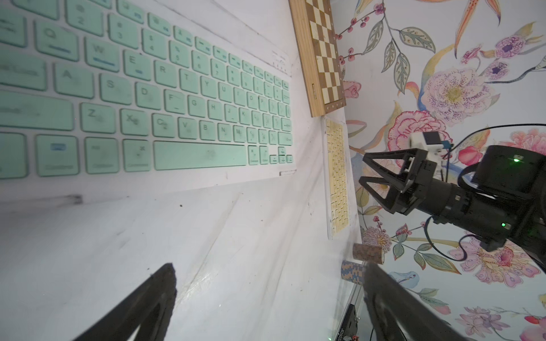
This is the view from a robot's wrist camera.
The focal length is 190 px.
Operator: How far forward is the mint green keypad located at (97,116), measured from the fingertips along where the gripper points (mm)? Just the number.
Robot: 41
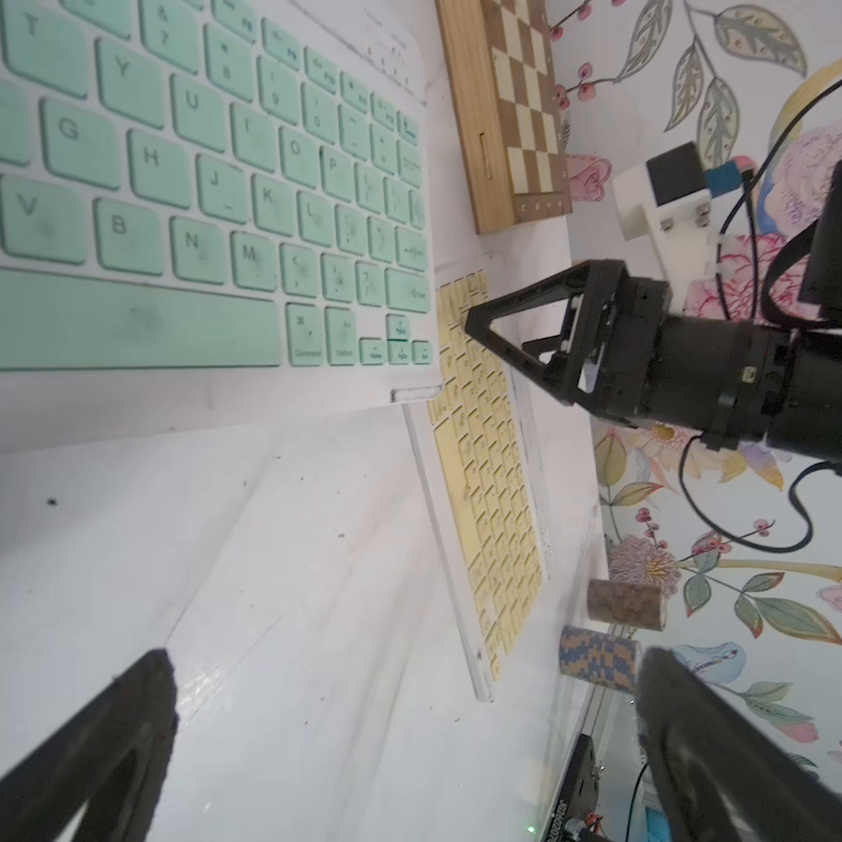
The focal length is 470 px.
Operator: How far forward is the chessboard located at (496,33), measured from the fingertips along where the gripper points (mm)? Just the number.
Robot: 285
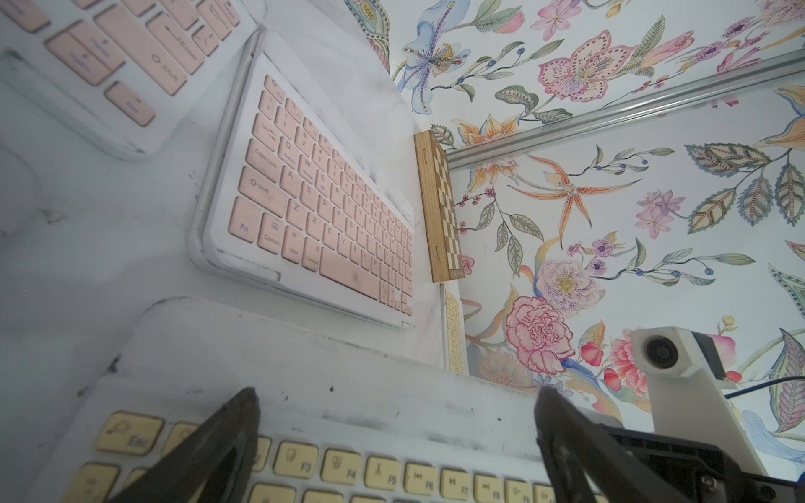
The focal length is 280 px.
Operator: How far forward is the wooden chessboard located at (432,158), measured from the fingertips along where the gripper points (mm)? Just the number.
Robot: 421
